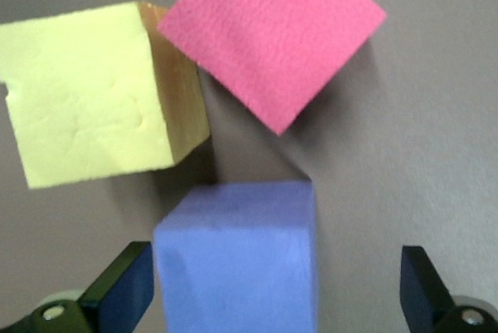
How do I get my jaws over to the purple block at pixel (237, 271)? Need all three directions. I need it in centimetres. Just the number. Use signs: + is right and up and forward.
-1.6, -0.2, 0.0
